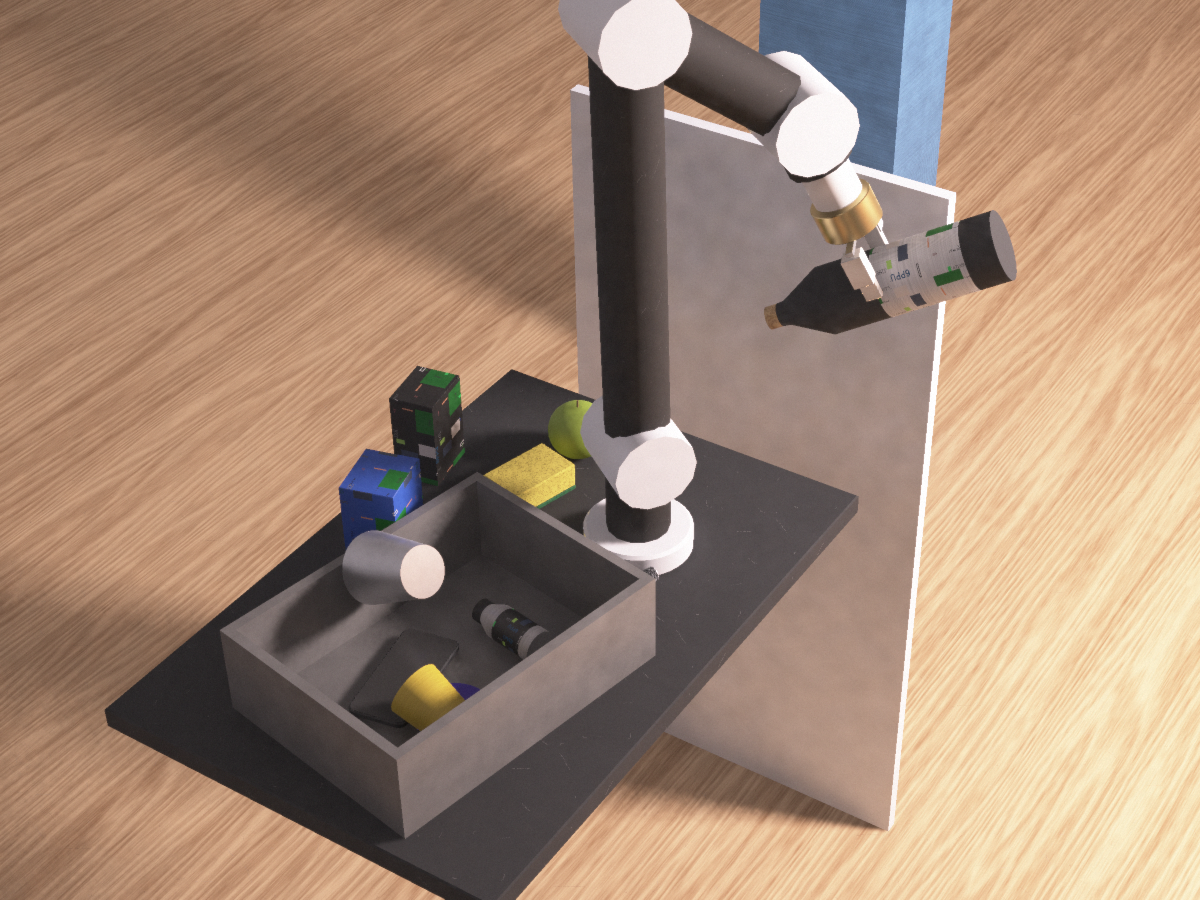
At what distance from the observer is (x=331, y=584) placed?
2435mm

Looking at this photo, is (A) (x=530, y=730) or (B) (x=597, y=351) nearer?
(A) (x=530, y=730)

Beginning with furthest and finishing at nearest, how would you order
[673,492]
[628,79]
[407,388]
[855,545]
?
[855,545] > [407,388] > [673,492] > [628,79]

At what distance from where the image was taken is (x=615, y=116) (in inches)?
87.89

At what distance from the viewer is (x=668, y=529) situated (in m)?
2.611

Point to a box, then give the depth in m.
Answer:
[428,422], 2.686 m

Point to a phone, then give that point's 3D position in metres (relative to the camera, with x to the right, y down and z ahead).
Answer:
(397, 671), at (-0.238, 0.260, 2.438)

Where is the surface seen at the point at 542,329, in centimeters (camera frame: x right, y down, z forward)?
(-12.4, -26.0, 448.7)

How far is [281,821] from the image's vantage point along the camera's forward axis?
3348 millimetres

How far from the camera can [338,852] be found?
10.803ft

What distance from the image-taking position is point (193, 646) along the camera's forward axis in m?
2.502

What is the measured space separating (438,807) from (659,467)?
19.82 inches

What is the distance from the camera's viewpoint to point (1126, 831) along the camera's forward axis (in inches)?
129.97

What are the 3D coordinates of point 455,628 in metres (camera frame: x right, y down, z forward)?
(-0.175, 0.216, 2.516)

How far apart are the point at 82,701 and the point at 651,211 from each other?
1732mm

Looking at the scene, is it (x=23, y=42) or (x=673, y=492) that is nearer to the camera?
(x=673, y=492)

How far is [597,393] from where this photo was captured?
10.371 ft

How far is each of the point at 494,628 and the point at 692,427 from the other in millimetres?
715

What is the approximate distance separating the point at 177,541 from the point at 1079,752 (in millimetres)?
1698
